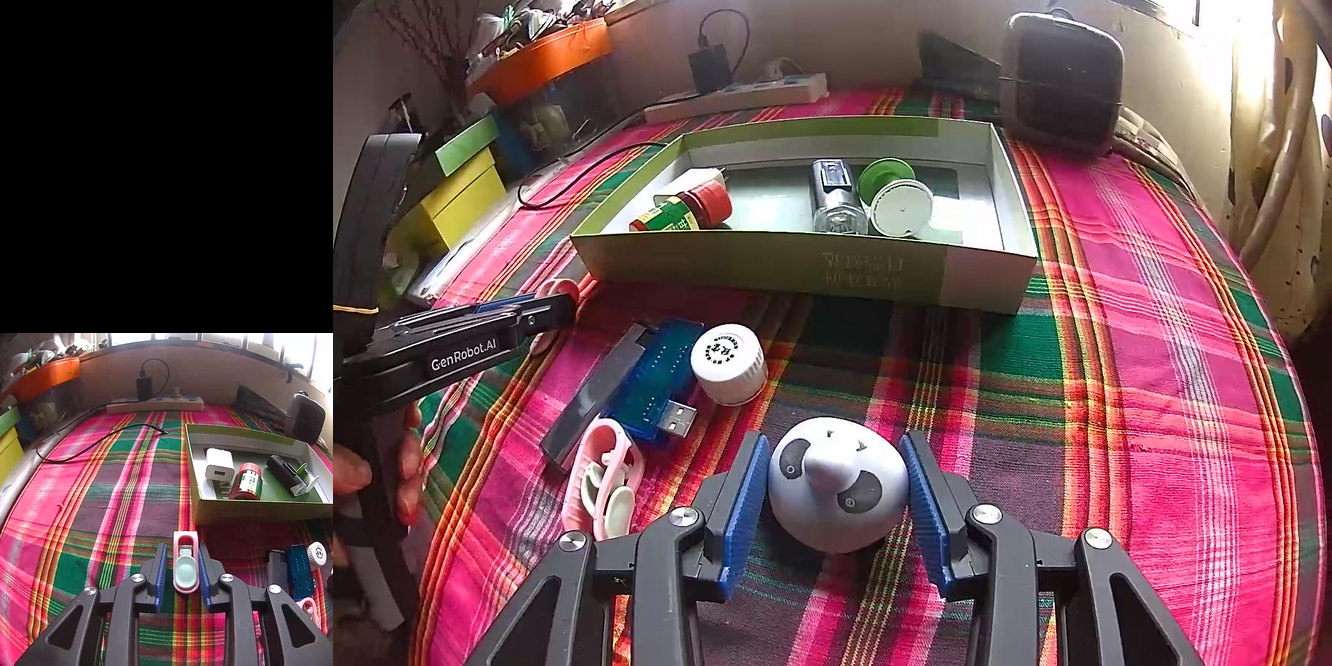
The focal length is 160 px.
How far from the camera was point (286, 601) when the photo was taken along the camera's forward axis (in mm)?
46

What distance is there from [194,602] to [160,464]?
0.161 metres

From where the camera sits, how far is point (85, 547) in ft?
0.426

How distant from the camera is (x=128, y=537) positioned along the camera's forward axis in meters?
0.137

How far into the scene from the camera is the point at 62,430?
0.338m

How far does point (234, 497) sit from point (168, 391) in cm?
43.4

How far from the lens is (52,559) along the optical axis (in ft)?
0.395

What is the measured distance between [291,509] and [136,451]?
0.214 metres

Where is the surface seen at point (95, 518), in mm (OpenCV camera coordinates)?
(-75, 19, 152)

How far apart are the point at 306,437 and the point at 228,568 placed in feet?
1.328

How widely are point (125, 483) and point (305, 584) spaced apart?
0.219 metres

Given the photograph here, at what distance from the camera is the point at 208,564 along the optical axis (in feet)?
0.285

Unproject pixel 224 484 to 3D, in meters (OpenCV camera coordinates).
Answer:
(0.067, -0.017, 0.173)

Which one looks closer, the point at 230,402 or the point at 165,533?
the point at 165,533

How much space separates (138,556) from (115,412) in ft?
1.271

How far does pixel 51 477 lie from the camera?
20.3cm

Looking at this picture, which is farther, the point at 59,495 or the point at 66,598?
the point at 59,495

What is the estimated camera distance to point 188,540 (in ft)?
0.383

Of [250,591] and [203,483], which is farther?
[203,483]

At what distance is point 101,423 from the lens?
1.069ft

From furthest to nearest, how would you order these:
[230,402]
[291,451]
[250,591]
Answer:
1. [230,402]
2. [291,451]
3. [250,591]

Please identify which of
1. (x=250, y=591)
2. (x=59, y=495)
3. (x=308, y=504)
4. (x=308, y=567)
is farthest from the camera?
(x=59, y=495)

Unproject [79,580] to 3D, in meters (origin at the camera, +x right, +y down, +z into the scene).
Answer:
(-0.078, 0.069, 0.110)
